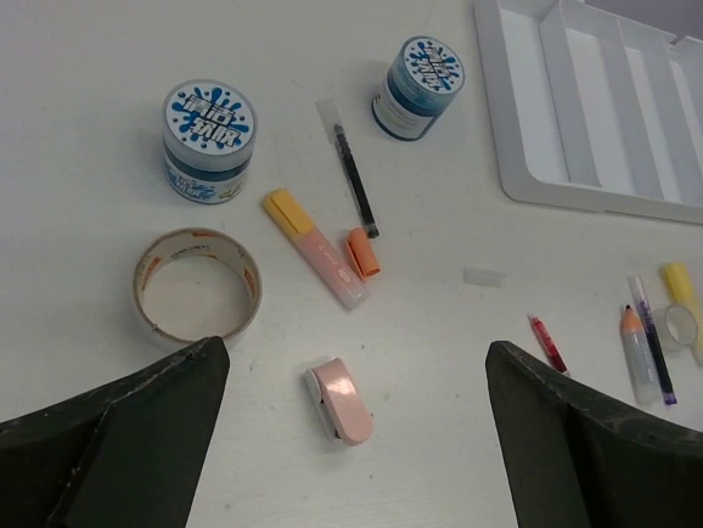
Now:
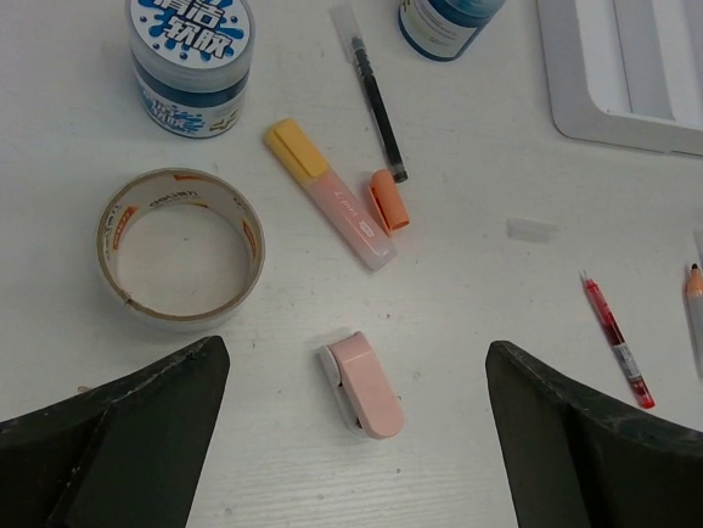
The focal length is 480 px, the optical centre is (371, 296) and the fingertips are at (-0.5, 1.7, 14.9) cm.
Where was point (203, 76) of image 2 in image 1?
[218, 159]
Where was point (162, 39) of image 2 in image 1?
[188, 134]
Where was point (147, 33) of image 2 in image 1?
[178, 130]
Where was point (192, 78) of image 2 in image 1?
[210, 161]
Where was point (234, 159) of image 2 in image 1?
[238, 220]
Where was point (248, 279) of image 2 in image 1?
[248, 313]
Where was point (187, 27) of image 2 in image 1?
[207, 124]
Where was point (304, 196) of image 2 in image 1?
[294, 249]
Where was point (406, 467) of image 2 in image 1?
[378, 474]
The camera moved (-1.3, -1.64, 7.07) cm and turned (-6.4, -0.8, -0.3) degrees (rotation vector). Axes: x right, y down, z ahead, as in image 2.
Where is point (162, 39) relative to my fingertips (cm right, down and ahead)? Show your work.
In image 1: (188, 134)
Lens distortion: small
Corrected for the turn = (188, 134) rotated by (6.4, 0.8, 0.3) degrees = (188, 72)
Disparity in y = 72 - 39 = 33 px
Pixels from centre = 72 - 296 = -224 px
Depth = (focal length * move down - pixels from centre * move ahead) / disparity = (480 * (-1.64) - (-224) * 7.07) / 33 = (-787.2 - (-1583.68)) / 33 = 796.48 / 33 = 24.1 cm
Right of the camera ~ -10.6 cm
Down from the camera ~ -13.1 cm
From the fingertips = (right, down, depth) - fingertips = (-10.6, -13.1, 24.1) - (-0.5, 1.7, 14.9) = (-10.1, -14.8, 9.2) cm
If I closed now, would that point be between the fingertips? no
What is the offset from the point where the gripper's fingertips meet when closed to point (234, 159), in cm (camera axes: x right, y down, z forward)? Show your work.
In image 1: (238, 220)
Lens distortion: small
Corrected for the turn = (238, 220) rotated by (6.4, 0.8, 0.3) degrees = (243, 164)
Disparity in x = 243 - 234 = 9 px, too small to triangulate
Depth by eye ~ 31.1 cm
Right of the camera = (x - centre x) * depth / focal length = (234 - 371) * 31.1 / 480 = -8.9 cm
Down from the camera = (y - centre y) * depth / focal length = (159 - 296) * 31.1 / 480 = -8.9 cm
From the fingertips = (right, down, depth) - fingertips = (-8.9, -8.9, 31.1) - (-0.5, 1.7, 14.9) = (-8.4, -10.6, 16.2) cm
If I closed now, would that point be between the fingertips? no
